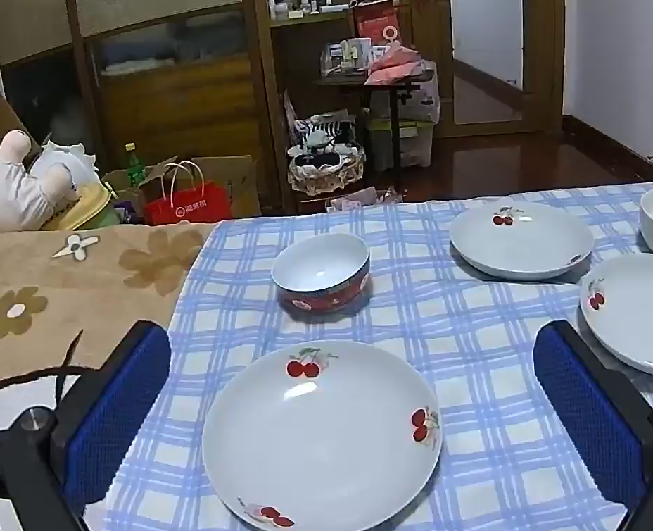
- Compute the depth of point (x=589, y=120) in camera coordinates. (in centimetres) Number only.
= 187.1
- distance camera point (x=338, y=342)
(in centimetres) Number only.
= 39.0
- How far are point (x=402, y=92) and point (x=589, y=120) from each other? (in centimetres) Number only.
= 121.9
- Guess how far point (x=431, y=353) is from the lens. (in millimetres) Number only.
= 395
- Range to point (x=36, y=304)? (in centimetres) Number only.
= 52.4
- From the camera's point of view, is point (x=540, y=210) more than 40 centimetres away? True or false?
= True
